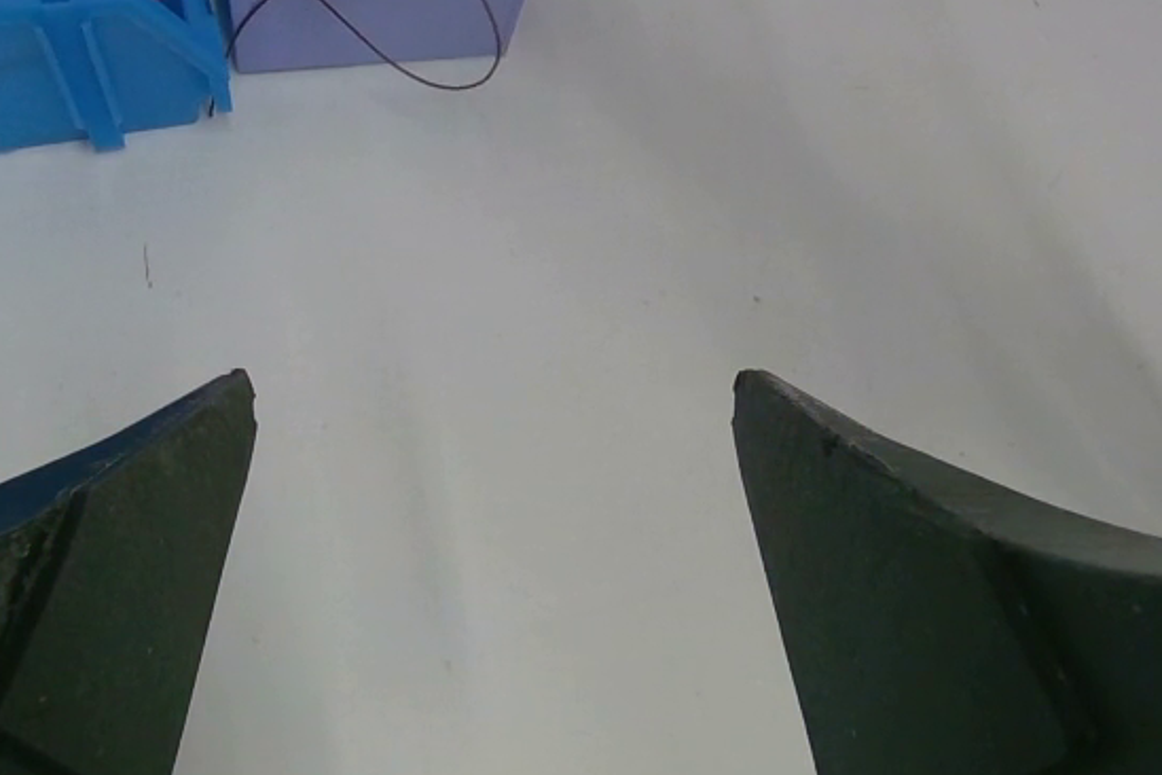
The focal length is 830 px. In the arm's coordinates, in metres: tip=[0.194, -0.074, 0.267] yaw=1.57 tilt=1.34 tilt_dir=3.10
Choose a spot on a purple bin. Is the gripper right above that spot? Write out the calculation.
Purple bin: at (411, 26)
Spot straight below the gripper: (390, 574)
Error right in the picture ≈ -0.006 m (measured in the arm's xy plane; from this camera angle, the point appears right of the landing spot)
Error up in the picture ≈ 0.296 m
Picture right, in the arm's axes = (cos(yaw), sin(yaw)) = (cos(1.57), sin(1.57)) = (0.001, 1.000)
Picture up, in the arm's axes = (-sin(yaw), cos(yaw)) = (-1.000, 0.001)
Move = error right * picture right + error up * picture up = -0.006 * (0.001, 1.000) + 0.296 * (-1.000, 0.001) = (-0.296, -0.006) m
New position = tip + move = (0.194, -0.074) + (-0.296, -0.006) = (-0.102, -0.080) m
Distance to move = sqrt((-0.296)^2 + (-0.006)^2) = 0.296 m
Lined up (within 0.02 m)? 0.296 >= 0.02, so no
